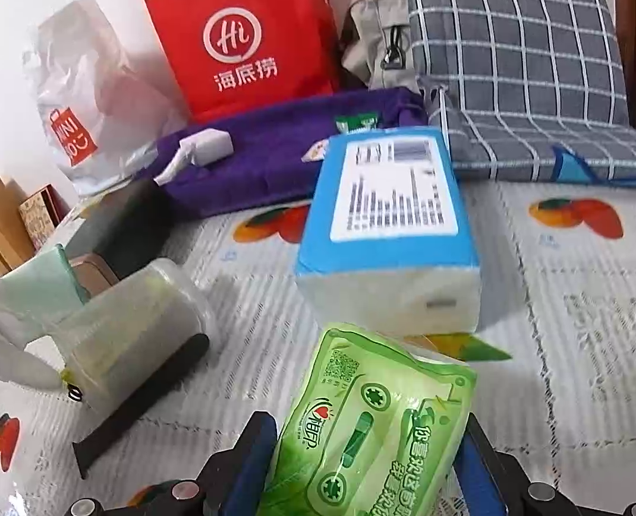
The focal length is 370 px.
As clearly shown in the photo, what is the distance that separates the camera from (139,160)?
20.50 inches

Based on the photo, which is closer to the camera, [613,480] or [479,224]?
[613,480]

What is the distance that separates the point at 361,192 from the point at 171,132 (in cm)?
45.4

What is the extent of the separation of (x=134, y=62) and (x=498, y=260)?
70.7 cm

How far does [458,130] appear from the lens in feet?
1.003

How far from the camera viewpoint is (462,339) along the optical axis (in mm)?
186

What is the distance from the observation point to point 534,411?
143mm

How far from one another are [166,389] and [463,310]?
0.615 feet

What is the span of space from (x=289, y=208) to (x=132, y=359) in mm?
186

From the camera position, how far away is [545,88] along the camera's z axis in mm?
335

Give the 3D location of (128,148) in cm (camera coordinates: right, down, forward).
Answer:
(-29.8, -18.3, 50.5)

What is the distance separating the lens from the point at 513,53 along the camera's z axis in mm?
332

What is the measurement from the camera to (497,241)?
0.236 metres

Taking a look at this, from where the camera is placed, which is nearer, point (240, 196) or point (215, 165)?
point (240, 196)

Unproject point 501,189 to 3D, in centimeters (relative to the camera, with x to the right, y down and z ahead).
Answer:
(15.2, -6.4, 27.9)

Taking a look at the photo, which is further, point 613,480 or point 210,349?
point 210,349

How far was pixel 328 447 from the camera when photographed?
0.091 metres

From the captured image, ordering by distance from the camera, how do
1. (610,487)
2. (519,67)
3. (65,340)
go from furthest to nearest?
(519,67) > (65,340) > (610,487)

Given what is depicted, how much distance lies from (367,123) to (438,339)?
31.1 centimetres

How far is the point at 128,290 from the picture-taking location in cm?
22.2

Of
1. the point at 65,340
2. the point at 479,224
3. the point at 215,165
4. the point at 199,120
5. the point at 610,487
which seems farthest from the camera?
the point at 199,120

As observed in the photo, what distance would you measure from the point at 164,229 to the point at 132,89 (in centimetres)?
30.1

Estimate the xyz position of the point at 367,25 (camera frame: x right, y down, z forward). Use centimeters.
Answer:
(5.3, -31.8, 41.9)
